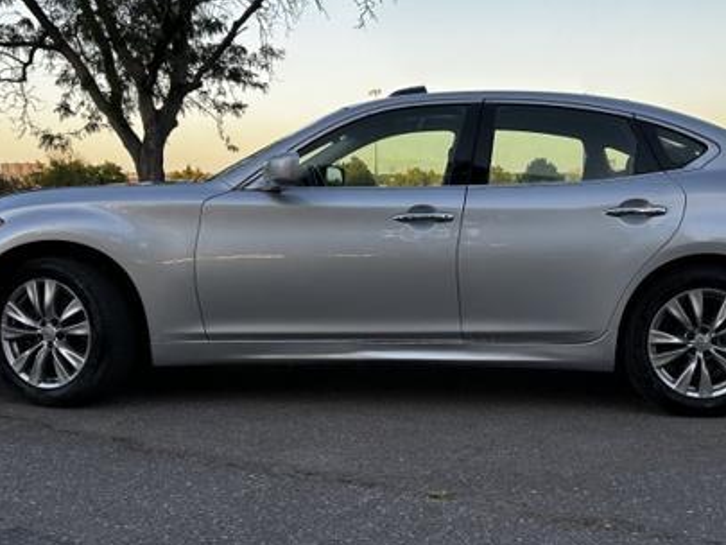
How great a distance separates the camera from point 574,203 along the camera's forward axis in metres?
4.93

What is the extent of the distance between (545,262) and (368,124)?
3.96ft

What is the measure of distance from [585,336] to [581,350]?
8 cm

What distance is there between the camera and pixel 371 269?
4.96m

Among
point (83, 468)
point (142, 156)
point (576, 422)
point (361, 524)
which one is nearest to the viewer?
point (361, 524)

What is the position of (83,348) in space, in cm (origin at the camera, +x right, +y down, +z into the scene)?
(-147, 40, 519)

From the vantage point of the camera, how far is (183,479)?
3.91m

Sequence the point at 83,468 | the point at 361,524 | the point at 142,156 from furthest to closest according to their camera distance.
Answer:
the point at 142,156, the point at 83,468, the point at 361,524

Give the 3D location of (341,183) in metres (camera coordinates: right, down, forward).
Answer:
(-0.11, -0.47, 5.16)

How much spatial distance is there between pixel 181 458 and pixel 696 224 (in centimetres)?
273

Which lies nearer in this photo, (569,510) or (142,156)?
(569,510)

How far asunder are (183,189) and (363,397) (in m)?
1.50

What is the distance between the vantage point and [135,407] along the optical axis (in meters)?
5.21

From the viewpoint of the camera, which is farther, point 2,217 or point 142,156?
point 142,156

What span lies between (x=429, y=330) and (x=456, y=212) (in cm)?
62

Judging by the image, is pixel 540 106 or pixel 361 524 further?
pixel 540 106

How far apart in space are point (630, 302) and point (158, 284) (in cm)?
243

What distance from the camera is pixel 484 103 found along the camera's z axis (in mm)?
5194

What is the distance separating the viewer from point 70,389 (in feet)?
16.9

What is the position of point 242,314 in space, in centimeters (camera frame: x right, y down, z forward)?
(-62, 22, 508)

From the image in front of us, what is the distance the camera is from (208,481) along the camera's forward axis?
388cm

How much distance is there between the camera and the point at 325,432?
4635 mm

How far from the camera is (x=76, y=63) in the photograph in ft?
52.8
